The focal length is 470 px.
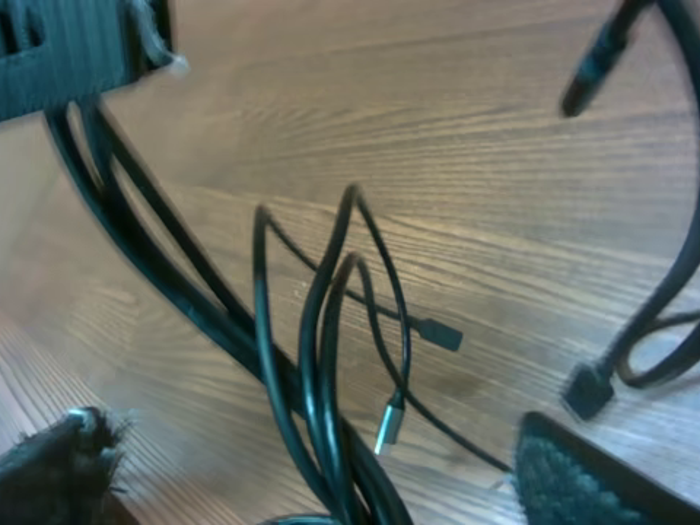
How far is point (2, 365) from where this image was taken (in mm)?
673

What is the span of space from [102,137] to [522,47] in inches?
17.00

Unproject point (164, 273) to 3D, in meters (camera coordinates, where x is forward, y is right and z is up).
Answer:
(0.105, -0.042, -0.002)

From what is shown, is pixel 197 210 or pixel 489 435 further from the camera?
pixel 197 210

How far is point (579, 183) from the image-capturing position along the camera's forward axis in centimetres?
35.3

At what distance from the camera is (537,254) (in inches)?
13.66

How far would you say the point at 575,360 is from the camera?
1.002ft

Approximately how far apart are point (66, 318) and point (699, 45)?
0.745 metres

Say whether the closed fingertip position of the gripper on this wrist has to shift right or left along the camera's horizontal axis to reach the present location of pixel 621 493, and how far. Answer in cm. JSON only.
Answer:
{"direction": "right", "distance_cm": 4.2}

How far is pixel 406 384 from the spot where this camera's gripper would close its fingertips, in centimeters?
26.8

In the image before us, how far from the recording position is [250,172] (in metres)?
0.561

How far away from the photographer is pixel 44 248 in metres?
0.766

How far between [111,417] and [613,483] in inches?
21.42

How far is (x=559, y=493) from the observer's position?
0.262 ft

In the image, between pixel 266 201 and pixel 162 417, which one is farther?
pixel 266 201

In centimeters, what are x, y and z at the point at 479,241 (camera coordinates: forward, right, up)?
(37.3, 9.9, 1.6)

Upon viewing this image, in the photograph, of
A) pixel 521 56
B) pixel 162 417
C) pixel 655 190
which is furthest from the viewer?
pixel 162 417

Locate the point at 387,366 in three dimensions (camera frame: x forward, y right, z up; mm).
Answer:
(367, 28, -80)

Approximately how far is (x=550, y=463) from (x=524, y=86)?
39.8cm

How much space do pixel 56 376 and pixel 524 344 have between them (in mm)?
570

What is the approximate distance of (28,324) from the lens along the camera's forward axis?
26.99 inches

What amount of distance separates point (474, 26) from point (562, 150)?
187 millimetres

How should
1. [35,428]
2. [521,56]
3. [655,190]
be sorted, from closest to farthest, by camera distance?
1. [655,190]
2. [521,56]
3. [35,428]

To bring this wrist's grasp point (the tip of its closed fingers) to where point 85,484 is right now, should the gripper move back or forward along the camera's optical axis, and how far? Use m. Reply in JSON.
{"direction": "back", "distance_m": 0.018}

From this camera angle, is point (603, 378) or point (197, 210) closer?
point (603, 378)

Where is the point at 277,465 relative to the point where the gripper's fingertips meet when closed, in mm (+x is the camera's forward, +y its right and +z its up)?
(281, -52, -129)

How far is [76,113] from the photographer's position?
94 millimetres
